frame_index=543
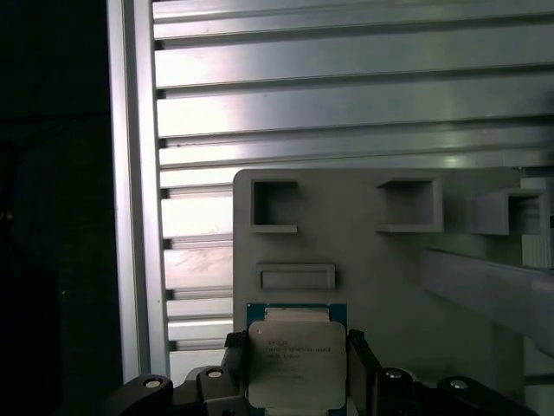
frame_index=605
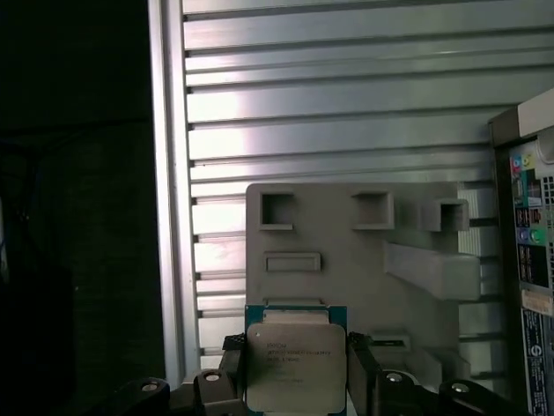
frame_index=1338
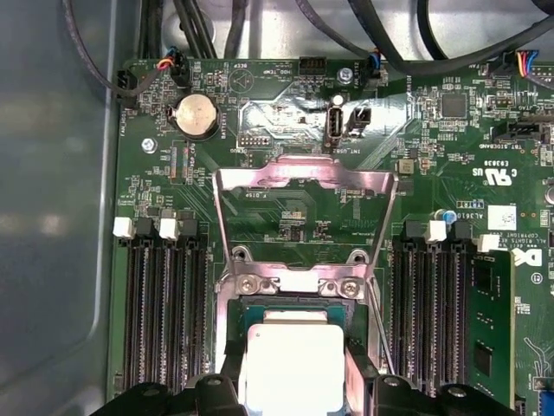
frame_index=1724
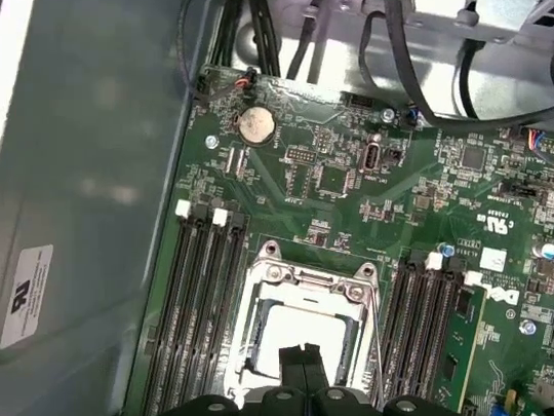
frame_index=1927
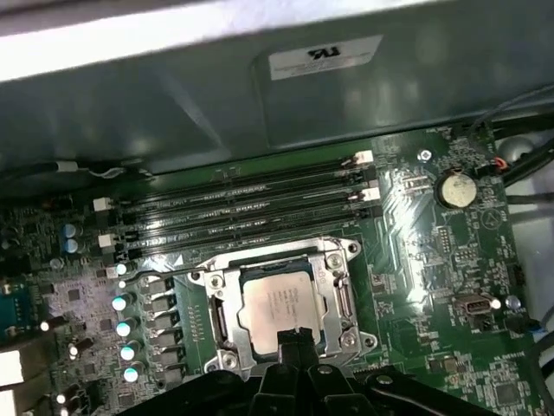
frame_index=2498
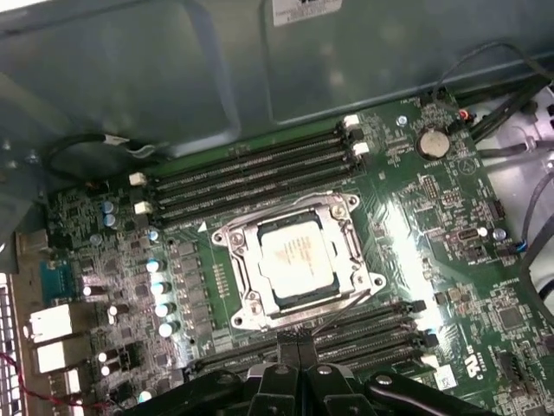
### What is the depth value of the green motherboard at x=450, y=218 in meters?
0.231 metres

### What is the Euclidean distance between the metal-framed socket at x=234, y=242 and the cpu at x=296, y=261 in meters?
0.042 metres

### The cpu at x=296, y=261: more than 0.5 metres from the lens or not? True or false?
false

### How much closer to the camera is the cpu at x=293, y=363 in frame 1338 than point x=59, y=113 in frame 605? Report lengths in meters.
1.077 metres

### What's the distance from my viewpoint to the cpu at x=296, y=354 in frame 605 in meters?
0.148 metres

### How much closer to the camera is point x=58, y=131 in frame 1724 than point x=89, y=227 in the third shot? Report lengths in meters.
0.029 metres

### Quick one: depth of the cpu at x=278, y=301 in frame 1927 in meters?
0.195 metres

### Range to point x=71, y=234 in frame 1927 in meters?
0.197 metres

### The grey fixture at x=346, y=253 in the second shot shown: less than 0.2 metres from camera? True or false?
false

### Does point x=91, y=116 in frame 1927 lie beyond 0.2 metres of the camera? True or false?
false

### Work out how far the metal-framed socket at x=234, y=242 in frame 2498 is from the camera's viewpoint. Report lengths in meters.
0.225 metres

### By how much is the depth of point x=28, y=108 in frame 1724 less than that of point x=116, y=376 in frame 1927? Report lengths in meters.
0.097 metres

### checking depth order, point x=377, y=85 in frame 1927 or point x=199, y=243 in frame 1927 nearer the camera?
point x=377, y=85 in frame 1927

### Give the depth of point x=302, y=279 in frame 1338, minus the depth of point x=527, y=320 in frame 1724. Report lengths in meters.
-0.069 metres

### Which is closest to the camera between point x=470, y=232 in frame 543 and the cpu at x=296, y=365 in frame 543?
the cpu at x=296, y=365 in frame 543

